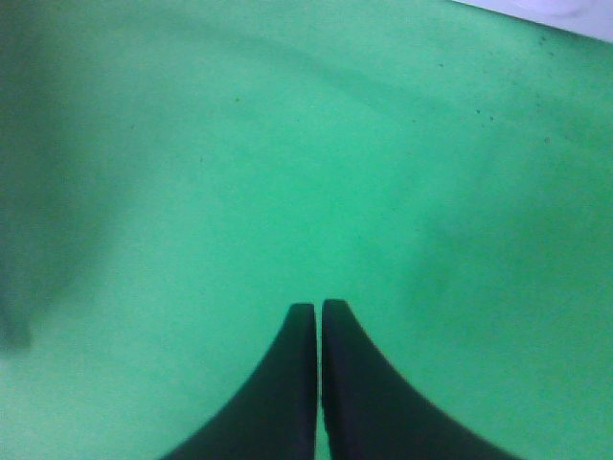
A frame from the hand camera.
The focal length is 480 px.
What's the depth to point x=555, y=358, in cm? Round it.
22 cm
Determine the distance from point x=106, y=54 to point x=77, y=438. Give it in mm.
201 mm
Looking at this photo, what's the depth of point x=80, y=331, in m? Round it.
0.25 m
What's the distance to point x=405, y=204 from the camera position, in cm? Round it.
23 cm
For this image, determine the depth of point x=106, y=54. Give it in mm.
251 mm
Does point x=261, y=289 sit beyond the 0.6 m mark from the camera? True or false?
false
